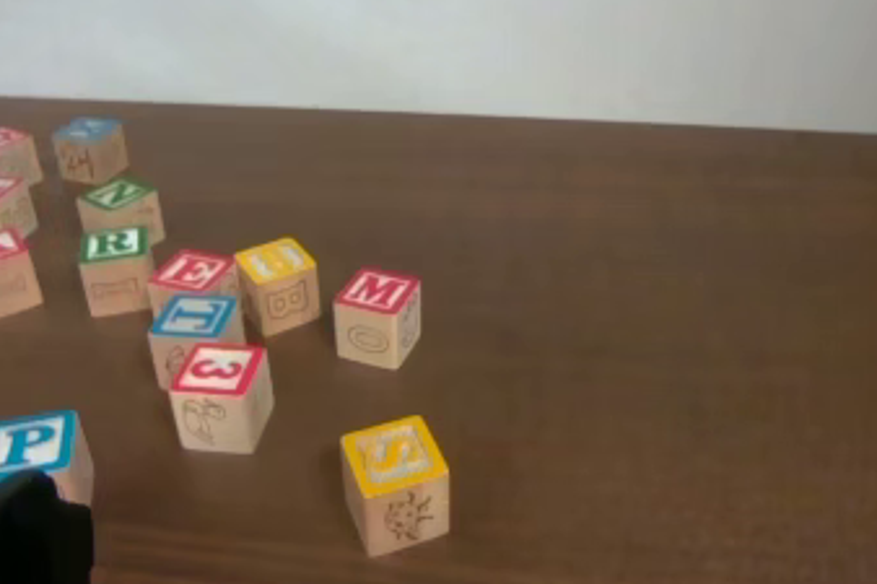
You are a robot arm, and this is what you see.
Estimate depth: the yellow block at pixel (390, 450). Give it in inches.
approximately 11.6 inches
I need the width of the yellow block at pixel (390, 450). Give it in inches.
approximately 1.1 inches
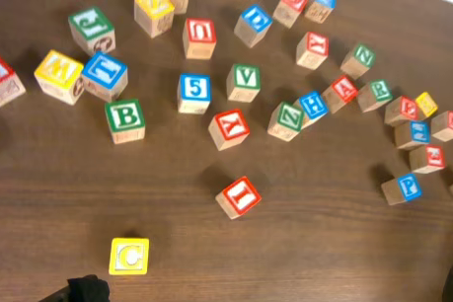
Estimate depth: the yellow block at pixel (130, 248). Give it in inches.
approximately 10.7 inches
